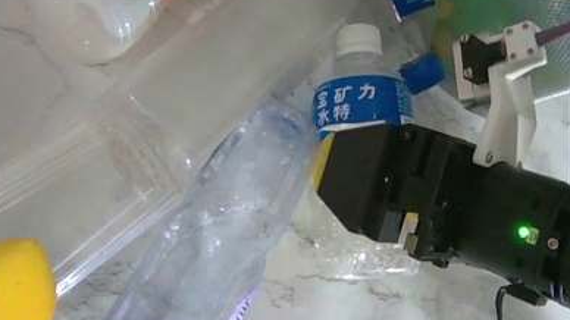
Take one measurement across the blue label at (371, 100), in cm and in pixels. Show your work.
Real size ≈ 6.2 cm
Edges: (314, 110), (410, 94)
Apparent size = √((410 - 314)² + (110 - 94)²) = 97 px
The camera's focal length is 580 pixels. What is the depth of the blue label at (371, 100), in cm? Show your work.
Depth = focal length × real size / apparent size = 580 × 6.2 / 97 = 37.1 cm
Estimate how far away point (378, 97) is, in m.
0.350
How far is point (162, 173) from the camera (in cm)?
26.9
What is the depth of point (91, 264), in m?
0.244
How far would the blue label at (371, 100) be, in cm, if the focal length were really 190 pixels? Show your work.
Depth = focal length × real size / apparent size = 190 × 6.2 / 97 = 12.1 cm
